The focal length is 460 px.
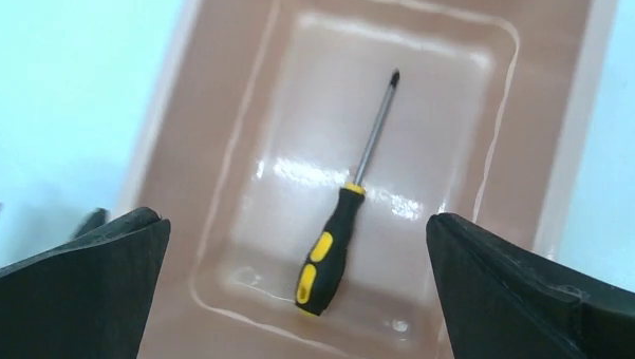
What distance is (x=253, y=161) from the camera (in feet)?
1.20

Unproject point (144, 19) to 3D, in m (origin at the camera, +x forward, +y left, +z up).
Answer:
(0.394, 0.154, 0.142)

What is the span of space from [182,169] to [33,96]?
0.23 meters

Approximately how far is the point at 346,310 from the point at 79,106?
289mm

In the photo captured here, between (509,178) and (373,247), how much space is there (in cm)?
11.7

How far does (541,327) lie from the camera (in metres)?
0.08

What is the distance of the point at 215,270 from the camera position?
352mm

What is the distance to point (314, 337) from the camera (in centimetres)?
33.2

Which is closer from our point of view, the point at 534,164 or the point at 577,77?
the point at 577,77

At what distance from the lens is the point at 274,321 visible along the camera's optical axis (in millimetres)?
337

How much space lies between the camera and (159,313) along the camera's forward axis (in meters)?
0.28

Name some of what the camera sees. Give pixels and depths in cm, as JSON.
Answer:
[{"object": "screwdriver", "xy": [330, 247], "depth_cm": 33.9}, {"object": "salmon-pink bin", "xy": [590, 91], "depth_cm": 22.4}]

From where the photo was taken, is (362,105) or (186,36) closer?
(186,36)

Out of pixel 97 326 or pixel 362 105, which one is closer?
pixel 97 326

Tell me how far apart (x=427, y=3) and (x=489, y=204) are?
0.15 metres

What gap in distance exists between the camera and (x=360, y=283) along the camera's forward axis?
1.159ft

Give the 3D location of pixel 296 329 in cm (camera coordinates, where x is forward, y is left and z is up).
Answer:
(33.5, 1.6, -10.9)

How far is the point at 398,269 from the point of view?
352 millimetres
